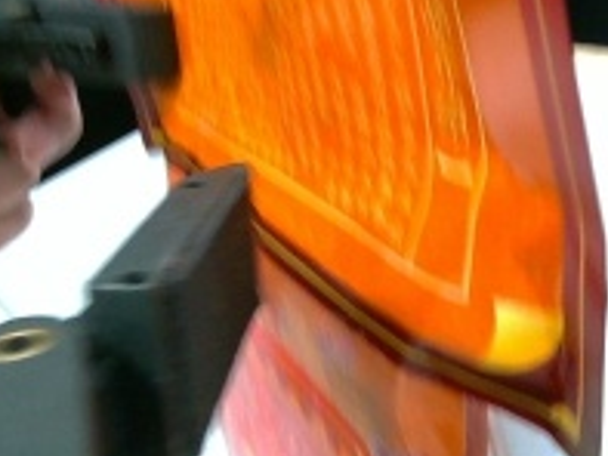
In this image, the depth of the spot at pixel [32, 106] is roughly 22.7 centimetres.
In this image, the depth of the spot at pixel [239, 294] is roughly 9.0 centimetres.
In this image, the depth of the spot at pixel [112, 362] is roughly 7.3 centimetres.
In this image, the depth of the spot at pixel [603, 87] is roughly 44.9 centimetres.
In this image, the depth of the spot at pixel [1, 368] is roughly 6.7 centimetres.
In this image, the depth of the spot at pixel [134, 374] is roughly 7.3 centimetres.
